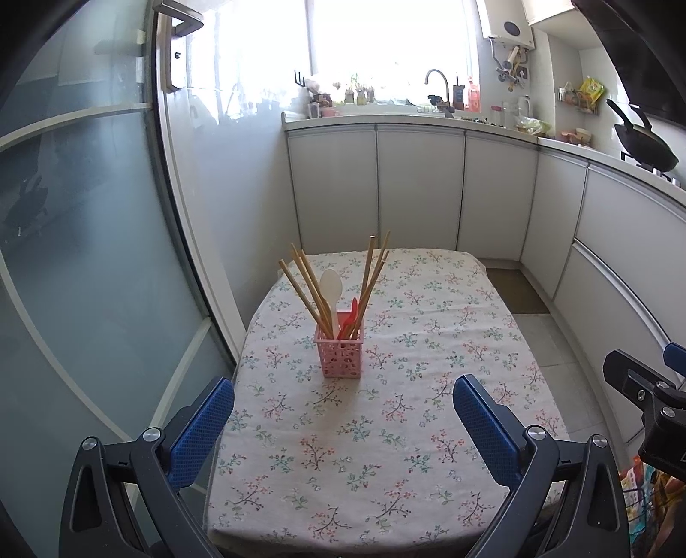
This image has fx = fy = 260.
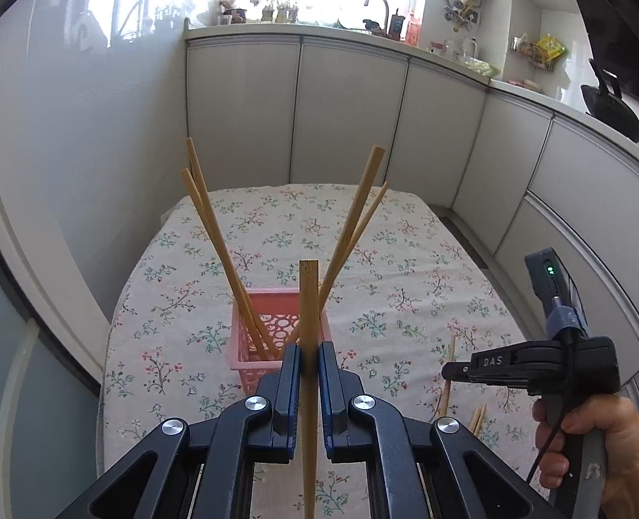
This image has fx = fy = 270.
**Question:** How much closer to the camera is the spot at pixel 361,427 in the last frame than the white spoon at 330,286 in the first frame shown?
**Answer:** 0.346 m

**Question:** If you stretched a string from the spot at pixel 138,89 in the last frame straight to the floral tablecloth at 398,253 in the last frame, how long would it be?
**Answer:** 0.704 m

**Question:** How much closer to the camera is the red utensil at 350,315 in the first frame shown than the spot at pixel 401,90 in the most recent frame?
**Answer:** 0.436 m

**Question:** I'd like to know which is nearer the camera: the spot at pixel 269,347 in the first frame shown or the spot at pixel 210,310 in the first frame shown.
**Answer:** The spot at pixel 210,310 in the first frame shown

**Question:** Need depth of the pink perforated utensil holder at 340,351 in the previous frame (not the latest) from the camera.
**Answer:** 0.425 m

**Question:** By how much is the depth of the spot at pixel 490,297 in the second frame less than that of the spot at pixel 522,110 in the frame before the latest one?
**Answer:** 0.599 m

